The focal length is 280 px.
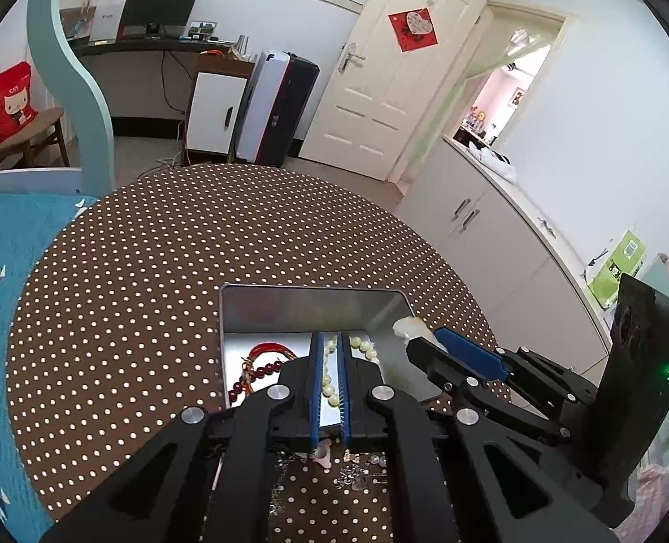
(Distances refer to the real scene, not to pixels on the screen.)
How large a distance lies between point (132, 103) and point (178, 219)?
2.114 meters

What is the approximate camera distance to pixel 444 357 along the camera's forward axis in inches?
5.63

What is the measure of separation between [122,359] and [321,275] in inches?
8.49

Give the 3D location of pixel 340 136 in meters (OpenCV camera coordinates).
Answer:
(0.052, -1.077, 2.020)

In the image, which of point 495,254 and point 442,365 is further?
point 495,254

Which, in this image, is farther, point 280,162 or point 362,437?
point 280,162

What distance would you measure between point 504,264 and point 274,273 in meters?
0.899

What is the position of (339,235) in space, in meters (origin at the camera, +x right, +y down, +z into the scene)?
(0.007, -0.047, 0.360)

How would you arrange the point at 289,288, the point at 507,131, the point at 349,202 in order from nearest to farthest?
1. the point at 289,288
2. the point at 349,202
3. the point at 507,131

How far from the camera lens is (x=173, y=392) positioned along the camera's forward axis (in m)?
0.161

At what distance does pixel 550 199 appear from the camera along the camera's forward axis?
105.0 centimetres

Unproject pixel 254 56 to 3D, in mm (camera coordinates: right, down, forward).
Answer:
(-548, -1486, 1413)

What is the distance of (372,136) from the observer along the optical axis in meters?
2.067

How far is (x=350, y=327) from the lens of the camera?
0.252 metres

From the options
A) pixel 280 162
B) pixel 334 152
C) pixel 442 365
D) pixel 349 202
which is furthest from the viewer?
pixel 334 152

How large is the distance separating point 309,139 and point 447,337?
6.993 feet

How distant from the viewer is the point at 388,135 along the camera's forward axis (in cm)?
207.6

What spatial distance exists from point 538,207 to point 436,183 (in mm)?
593

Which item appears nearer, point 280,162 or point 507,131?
point 507,131

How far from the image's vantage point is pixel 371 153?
2189 mm

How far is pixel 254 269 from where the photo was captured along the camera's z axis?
269mm

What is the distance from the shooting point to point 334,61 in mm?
1583

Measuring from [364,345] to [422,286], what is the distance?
0.498 feet
